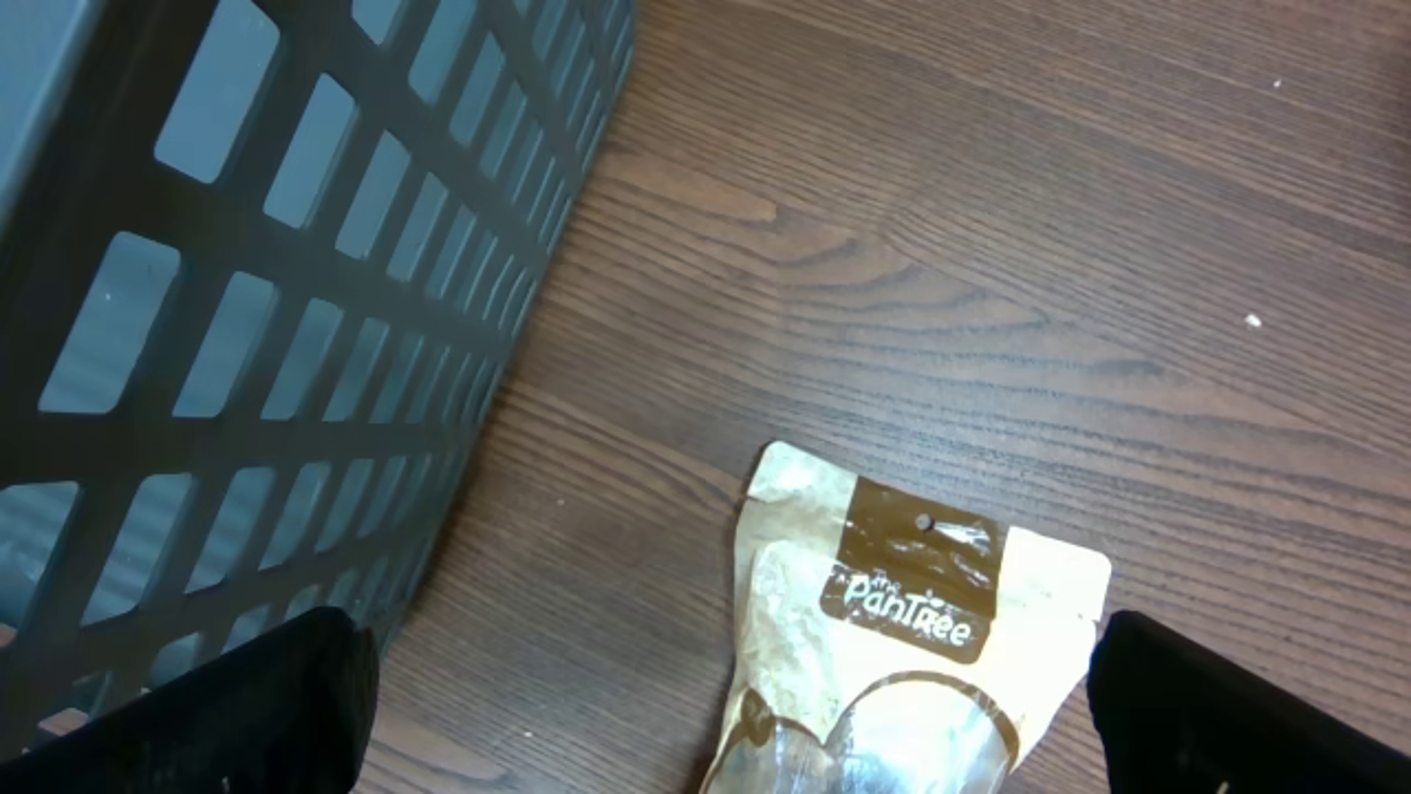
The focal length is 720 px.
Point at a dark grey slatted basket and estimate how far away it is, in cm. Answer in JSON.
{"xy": [296, 164], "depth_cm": 12.3}
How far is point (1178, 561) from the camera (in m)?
0.316
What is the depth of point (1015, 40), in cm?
33.9
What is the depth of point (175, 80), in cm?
9.3
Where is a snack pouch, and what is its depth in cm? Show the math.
Location: (918, 609)
Opposite edges: (735, 616), (1064, 698)
Size in the image = √((1064 − 735)² + (698 − 616)²) = 339 px
Real size ≈ 14.5 cm
Distance from the camera = focal length × real size ÷ size in the image = 720 × 14.5 ÷ 339 = 30.8 cm
